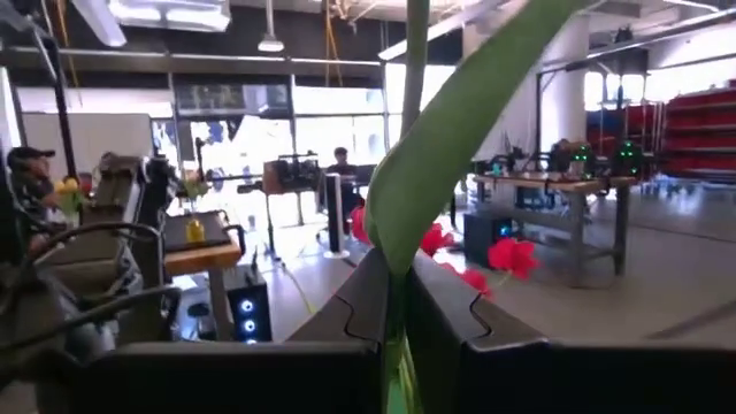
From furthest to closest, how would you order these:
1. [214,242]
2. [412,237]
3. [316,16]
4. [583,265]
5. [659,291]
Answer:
1. [316,16]
2. [583,265]
3. [659,291]
4. [214,242]
5. [412,237]

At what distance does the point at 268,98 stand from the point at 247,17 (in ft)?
3.01

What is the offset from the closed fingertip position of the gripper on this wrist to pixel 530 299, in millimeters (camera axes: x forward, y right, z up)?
(2680, 1221, -703)

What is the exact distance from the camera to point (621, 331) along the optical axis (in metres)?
2.27

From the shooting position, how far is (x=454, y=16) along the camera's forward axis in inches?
163.51

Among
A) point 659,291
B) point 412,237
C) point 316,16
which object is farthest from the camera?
point 316,16

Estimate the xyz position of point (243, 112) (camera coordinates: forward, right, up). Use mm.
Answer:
(4478, -1498, 1107)

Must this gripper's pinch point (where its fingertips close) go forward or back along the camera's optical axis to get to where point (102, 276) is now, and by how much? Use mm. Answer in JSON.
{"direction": "forward", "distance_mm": 221}

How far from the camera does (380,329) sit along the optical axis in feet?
0.20

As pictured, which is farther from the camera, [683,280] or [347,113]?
[347,113]

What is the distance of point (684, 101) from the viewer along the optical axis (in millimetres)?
4669

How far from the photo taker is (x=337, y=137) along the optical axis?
4.72m

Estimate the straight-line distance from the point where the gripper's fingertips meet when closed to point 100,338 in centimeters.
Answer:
31.7

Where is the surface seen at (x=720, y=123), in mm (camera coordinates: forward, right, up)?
(4485, 4309, 976)

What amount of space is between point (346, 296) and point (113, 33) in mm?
4293

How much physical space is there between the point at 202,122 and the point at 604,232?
440.4 cm

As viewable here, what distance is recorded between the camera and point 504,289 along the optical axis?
301.0cm

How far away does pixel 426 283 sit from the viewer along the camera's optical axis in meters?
0.08

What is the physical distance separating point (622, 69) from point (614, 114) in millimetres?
600

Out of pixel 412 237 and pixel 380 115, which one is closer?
pixel 412 237

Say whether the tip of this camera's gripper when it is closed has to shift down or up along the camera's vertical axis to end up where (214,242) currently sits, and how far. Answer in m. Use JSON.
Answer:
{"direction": "down", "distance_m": 0.152}

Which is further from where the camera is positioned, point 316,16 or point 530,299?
point 316,16

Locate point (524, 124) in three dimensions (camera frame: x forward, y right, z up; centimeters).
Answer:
(383.3, 163.2, 81.8)

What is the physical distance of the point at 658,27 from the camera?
457.1cm

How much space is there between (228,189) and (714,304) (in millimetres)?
4149

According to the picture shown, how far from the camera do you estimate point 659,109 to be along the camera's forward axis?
4.79 metres

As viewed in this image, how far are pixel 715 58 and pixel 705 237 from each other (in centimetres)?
228.0
